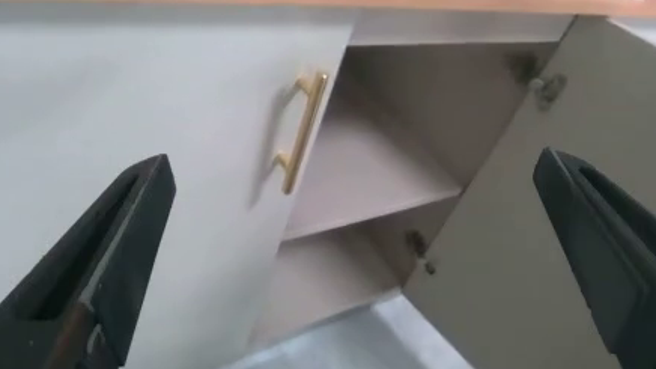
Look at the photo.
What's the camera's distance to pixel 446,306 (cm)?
96.9cm
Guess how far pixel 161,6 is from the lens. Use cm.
32.5cm
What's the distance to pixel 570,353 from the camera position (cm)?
80.6cm
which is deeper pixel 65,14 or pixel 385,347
Pixel 385,347
